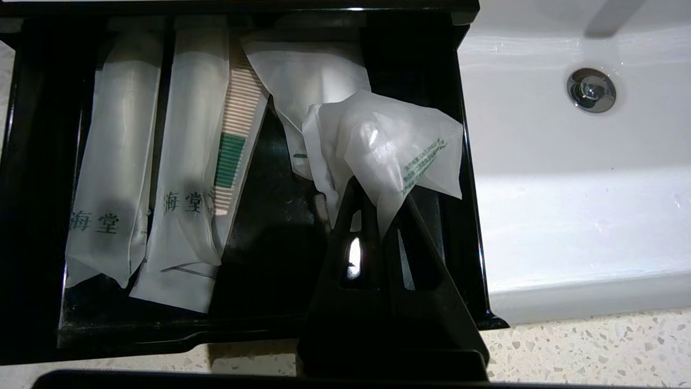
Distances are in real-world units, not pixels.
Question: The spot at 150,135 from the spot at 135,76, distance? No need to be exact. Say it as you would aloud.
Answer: Three centimetres

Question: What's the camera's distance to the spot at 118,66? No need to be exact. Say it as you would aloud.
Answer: Eighteen centimetres

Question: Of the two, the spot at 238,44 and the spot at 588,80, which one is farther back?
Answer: The spot at 588,80

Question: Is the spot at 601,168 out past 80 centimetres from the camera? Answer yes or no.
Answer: No

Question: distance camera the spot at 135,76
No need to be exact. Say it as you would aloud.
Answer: Eighteen centimetres

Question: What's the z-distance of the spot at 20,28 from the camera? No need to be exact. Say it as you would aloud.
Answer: Fifteen centimetres

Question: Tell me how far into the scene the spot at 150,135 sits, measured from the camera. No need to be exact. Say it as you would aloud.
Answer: Eighteen centimetres

